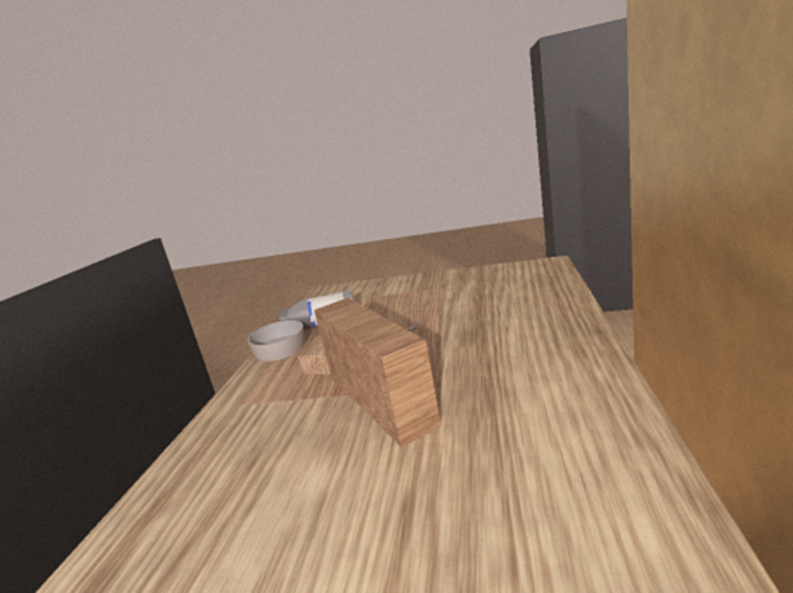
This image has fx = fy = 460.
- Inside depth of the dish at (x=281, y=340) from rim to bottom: 2.6 centimeters
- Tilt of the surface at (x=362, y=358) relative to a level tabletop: 90°
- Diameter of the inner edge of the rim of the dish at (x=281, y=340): 8.6 centimeters
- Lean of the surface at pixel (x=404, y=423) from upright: 1°
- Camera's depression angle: 20°
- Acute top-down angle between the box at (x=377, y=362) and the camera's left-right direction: 60°
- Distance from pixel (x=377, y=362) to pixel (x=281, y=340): 36.8 centimeters
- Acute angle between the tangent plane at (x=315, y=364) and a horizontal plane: 90°
